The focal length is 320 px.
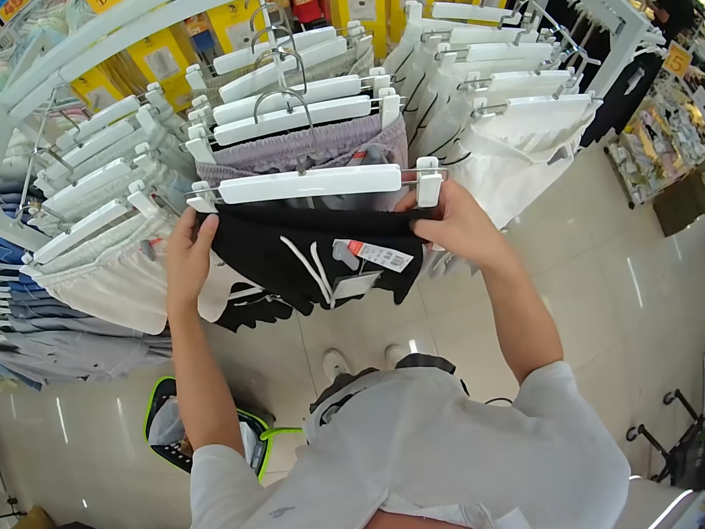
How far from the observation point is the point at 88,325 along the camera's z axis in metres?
0.588

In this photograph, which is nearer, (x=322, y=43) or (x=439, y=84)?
(x=322, y=43)

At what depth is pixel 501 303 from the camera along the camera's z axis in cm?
35.8

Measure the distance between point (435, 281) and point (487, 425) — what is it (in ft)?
3.639

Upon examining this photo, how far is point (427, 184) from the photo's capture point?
0.312 m

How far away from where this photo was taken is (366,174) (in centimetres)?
30.8

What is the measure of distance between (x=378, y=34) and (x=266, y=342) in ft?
4.467

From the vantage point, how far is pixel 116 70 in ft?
1.410

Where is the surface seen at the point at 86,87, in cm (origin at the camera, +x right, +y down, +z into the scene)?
(-50.8, -33.6, 37.7)

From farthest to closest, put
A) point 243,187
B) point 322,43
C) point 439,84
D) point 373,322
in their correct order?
1. point 373,322
2. point 439,84
3. point 322,43
4. point 243,187

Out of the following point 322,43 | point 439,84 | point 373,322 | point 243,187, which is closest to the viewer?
point 243,187

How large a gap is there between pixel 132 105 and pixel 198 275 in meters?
0.325

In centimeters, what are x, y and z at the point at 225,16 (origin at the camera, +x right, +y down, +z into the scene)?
(-20.7, -42.4, 39.0)

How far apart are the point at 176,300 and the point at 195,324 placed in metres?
0.040

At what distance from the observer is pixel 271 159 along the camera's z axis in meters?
0.413

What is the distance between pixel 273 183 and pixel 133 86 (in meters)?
0.545

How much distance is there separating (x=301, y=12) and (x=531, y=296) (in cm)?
187.5

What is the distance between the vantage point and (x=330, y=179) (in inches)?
12.25

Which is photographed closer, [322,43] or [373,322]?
[322,43]

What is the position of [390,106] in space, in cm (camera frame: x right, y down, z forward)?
(5.3, -19.8, 36.5)

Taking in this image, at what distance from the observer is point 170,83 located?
495 millimetres

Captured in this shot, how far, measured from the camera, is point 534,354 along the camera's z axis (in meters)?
0.372
